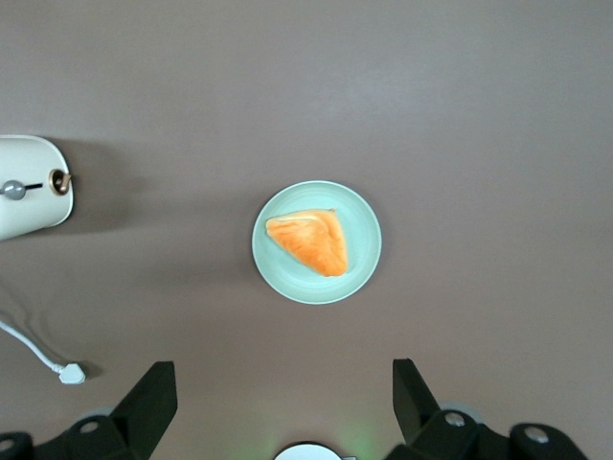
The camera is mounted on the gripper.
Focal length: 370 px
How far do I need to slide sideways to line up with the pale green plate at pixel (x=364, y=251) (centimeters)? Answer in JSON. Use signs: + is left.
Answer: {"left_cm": -9.3}
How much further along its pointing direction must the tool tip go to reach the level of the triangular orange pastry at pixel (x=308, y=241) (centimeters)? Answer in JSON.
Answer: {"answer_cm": 39.5}
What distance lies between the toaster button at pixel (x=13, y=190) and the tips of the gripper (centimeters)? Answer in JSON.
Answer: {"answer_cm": 44.8}
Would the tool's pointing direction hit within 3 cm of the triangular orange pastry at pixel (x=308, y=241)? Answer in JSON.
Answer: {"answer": true}
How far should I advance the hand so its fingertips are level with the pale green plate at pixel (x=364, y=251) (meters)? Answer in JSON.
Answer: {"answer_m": 0.433}
